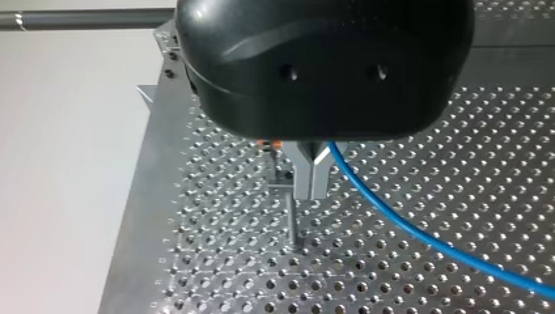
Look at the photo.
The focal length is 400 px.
**Question:** Depth to the thin post at (292, 219), please.
[a] 1267mm [b] 640mm [c] 323mm
**Answer:** [c]

**Question:** What's the camera's distance to the spot at pixel (237, 271)?
[a] 792mm [b] 366mm
**Answer:** [b]

**Question:** Checking: how far is the spot at pixel (471, 135) from my camera right now?
[a] 1583mm [b] 425mm [c] 220mm [d] 820mm
**Answer:** [b]

**Question:** How far does the camera sit from the spot at pixel (271, 258)?
[a] 369mm [b] 98mm [c] 190mm
**Answer:** [a]

**Question:** How far is the spot at pixel (9, 45) located from the thin post at (292, 219)?
[a] 539mm [b] 1140mm
**Answer:** [a]

**Question:** How far is the spot at pixel (335, 191) from me, looking through this camera?
[a] 853mm [b] 400mm [c] 584mm
**Answer:** [b]

**Question:** what depth is the spot at pixel (102, 18) at
[a] 607mm [b] 1184mm
**Answer:** [a]

